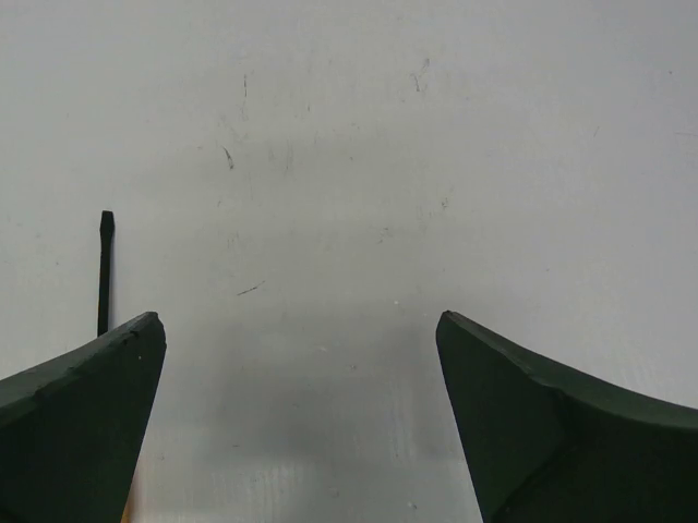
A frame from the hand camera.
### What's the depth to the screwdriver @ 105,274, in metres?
0.211 m

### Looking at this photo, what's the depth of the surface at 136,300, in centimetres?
20.9 cm

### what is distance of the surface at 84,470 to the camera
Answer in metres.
0.090 m

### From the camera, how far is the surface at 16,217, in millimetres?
223 mm

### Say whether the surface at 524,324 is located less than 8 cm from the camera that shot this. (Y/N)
N

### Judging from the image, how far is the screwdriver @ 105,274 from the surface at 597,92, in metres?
0.252 m

